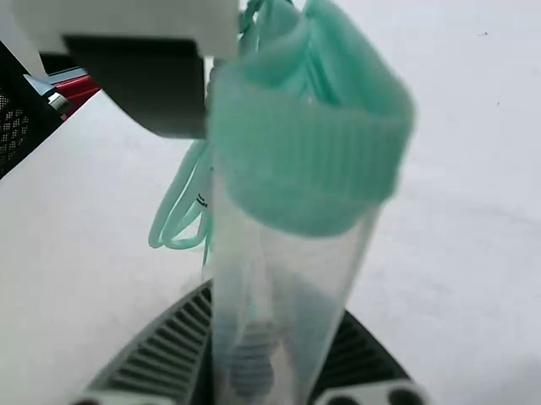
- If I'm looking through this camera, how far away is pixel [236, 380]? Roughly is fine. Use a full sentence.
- Pixel [236, 380] sits 94 mm from the camera.
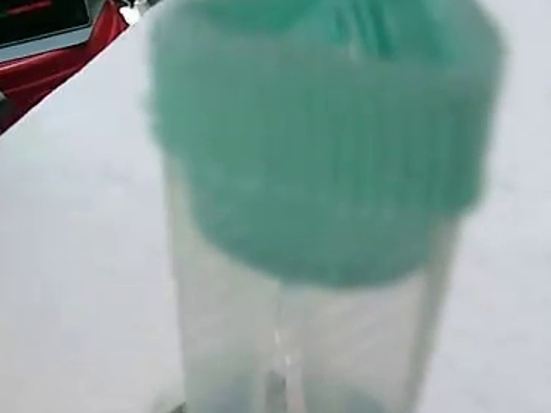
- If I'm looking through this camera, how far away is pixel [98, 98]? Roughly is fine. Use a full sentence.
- Pixel [98, 98] sits 417 mm from the camera.
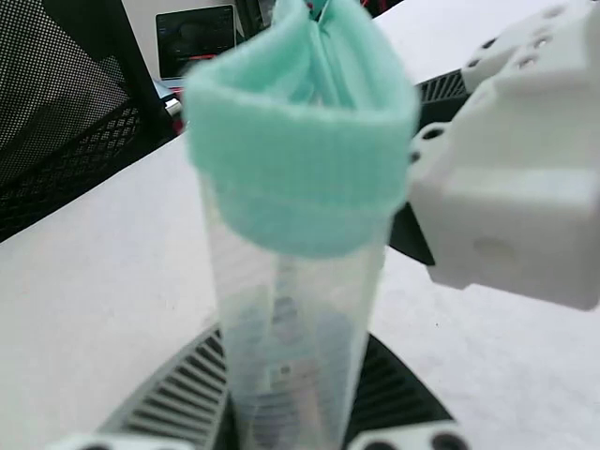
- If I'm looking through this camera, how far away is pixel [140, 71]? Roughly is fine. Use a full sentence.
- Pixel [140, 71] sits 648 mm from the camera.
